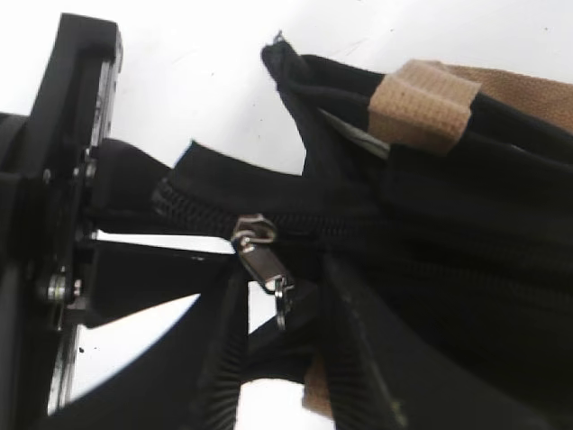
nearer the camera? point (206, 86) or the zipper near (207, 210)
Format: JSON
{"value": "zipper near (207, 210)"}
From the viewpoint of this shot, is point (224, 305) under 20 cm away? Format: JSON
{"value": true}
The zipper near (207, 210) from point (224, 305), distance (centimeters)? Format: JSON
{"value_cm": 3}
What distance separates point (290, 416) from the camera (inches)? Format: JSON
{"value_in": 12}
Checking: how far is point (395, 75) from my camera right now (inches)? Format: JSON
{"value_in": 6}
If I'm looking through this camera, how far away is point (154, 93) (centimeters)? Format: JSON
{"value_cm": 37}
